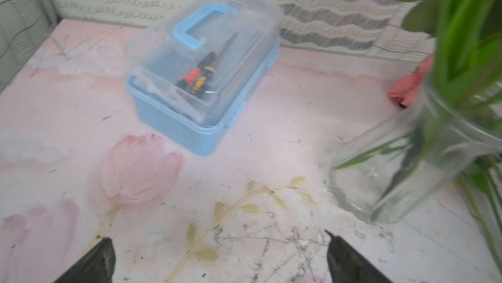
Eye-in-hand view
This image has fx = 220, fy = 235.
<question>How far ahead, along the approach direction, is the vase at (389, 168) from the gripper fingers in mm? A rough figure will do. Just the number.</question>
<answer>138</answer>
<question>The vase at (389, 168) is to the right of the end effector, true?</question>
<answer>Yes</answer>
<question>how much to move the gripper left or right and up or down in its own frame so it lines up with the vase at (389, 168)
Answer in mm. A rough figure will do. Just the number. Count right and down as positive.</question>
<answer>192, 62</answer>
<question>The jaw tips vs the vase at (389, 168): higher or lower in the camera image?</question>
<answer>Lower</answer>
